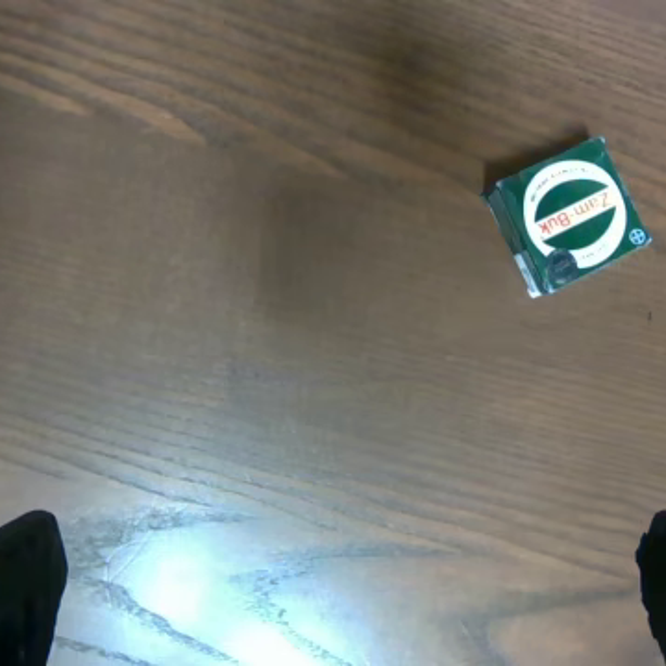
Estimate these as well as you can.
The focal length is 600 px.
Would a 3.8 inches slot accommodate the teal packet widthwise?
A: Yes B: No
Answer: A: Yes
